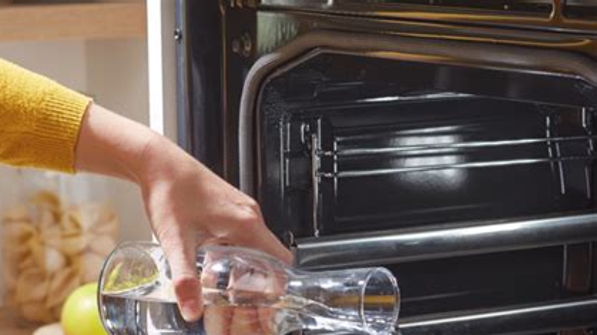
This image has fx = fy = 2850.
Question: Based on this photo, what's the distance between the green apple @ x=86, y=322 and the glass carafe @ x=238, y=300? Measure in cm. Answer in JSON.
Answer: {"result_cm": 90.8}

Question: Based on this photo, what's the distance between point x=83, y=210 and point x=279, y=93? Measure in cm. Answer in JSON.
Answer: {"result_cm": 109.9}

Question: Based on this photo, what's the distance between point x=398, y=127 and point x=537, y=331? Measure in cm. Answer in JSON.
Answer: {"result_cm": 21.1}

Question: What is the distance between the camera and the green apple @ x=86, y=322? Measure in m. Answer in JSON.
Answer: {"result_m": 3.125}

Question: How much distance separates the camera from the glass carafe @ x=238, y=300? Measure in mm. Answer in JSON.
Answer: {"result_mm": 2234}

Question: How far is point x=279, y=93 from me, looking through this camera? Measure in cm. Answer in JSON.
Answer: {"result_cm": 231.3}

